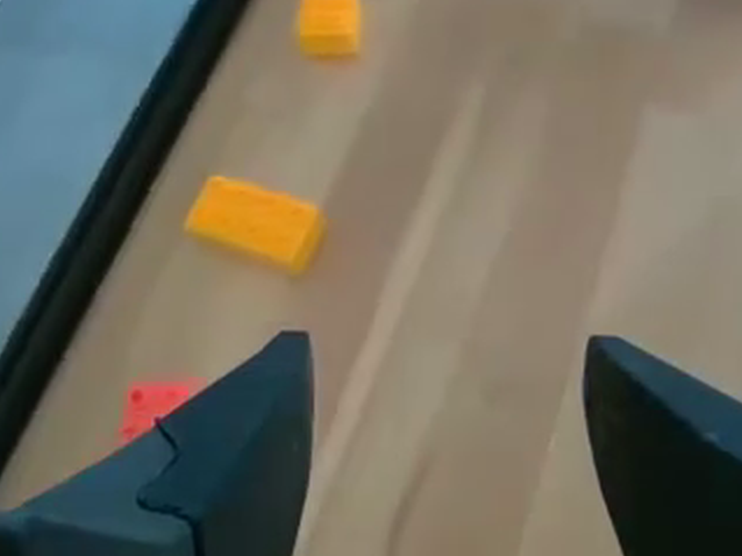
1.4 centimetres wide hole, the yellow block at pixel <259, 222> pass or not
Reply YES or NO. NO
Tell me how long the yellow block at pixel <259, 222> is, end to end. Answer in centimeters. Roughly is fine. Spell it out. seven centimetres
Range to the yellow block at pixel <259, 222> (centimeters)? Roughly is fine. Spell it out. thirty-eight centimetres
